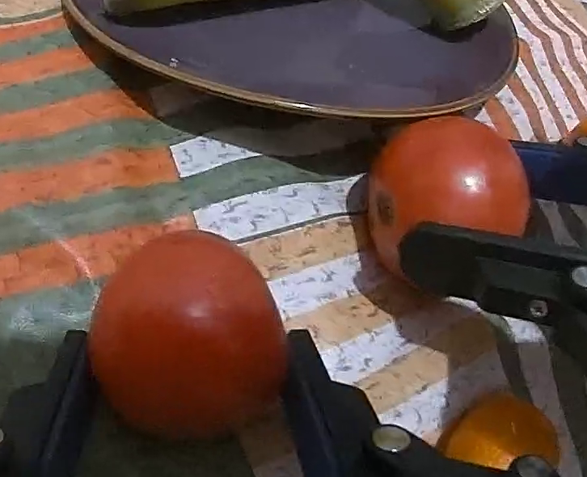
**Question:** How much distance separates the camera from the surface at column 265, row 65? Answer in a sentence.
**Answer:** The camera is separated from the surface at column 265, row 65 by 16.4 centimeters.

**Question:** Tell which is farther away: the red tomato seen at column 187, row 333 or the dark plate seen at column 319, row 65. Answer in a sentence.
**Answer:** Seen from the camera, of the red tomato seen at column 187, row 333 and the dark plate seen at column 319, row 65 the further one is the dark plate.

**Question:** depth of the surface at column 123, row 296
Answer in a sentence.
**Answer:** The picture puts the surface at column 123, row 296 at a depth of 9.6 centimeters.

